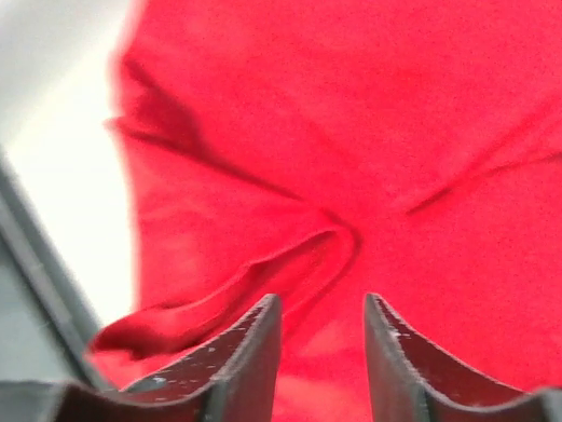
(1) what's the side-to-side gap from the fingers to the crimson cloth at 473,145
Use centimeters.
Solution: 7 to the right
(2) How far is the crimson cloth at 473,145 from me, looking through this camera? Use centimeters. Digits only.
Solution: 21
